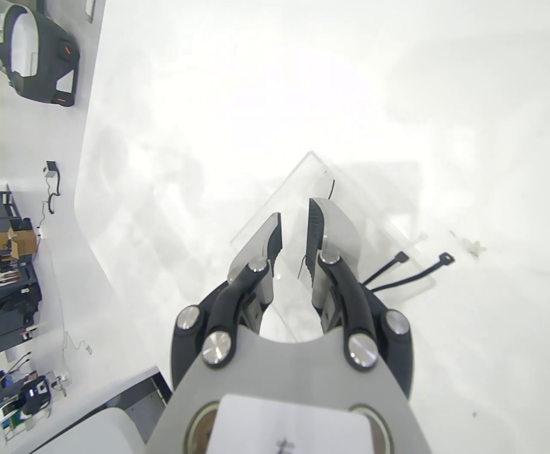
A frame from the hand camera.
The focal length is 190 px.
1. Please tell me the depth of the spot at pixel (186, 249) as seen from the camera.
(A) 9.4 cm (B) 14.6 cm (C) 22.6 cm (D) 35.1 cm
(C)
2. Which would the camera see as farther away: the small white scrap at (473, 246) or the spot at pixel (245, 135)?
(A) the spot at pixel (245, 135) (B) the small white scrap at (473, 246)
(A)
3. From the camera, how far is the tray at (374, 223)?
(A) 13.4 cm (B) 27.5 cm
(A)
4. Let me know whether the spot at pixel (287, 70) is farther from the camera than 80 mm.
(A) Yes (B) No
(A)
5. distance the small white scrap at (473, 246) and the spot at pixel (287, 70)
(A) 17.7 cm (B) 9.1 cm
(A)
